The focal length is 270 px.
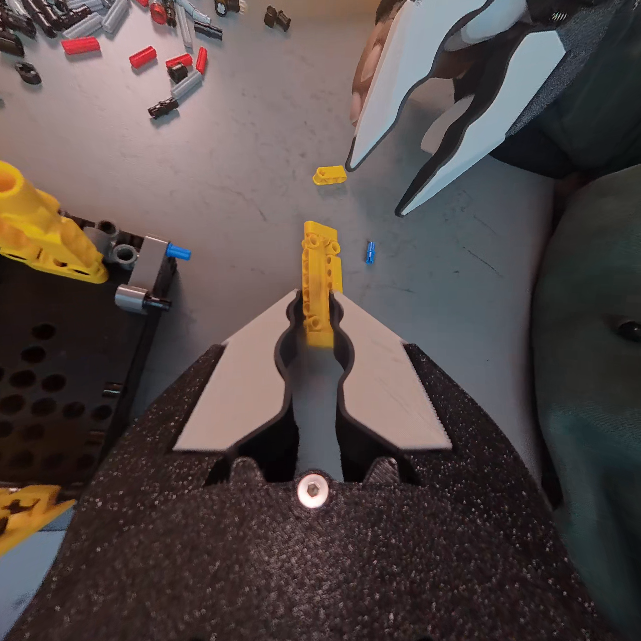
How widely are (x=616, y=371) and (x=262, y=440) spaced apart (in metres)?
0.23

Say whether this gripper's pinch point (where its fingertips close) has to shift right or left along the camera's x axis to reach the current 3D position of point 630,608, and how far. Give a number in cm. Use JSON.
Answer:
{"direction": "right", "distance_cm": 19.3}

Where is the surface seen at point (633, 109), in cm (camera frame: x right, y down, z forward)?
(27.3, -18.5, 23.5)

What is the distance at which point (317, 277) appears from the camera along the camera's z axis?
154 mm

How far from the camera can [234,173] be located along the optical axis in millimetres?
157

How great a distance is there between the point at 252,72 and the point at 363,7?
0.473ft

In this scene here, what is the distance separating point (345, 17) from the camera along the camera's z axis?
218mm

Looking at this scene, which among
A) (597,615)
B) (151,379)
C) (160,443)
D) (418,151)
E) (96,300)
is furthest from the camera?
(418,151)

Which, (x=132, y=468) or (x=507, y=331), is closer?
(x=132, y=468)

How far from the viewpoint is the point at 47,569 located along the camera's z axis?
0.10m

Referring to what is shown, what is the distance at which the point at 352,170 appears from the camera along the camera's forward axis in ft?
0.47

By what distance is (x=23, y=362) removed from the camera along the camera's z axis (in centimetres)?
8.9

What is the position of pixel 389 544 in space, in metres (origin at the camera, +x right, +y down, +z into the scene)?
(0.012, 0.038, 0.045)

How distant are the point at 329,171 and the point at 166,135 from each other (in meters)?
0.09

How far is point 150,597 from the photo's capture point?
0.04 metres

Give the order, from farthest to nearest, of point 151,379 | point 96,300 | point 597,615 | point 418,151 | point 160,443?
point 418,151 > point 151,379 > point 96,300 > point 160,443 > point 597,615

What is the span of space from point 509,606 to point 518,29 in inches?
9.06

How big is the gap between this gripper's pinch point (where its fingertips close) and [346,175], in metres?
0.09

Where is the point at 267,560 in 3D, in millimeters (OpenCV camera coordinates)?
(-8, 39, 43)

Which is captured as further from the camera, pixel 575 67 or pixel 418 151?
pixel 418 151

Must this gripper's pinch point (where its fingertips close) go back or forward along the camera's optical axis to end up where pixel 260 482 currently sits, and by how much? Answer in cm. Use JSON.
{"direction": "back", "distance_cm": 9.6}

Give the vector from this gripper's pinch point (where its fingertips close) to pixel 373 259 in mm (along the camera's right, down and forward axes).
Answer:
(37, -27, 32)

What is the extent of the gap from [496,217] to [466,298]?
0.10 m

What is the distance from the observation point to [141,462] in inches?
2.37

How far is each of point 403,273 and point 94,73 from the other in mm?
205

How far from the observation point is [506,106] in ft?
0.45

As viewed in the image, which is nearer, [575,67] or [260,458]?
[260,458]
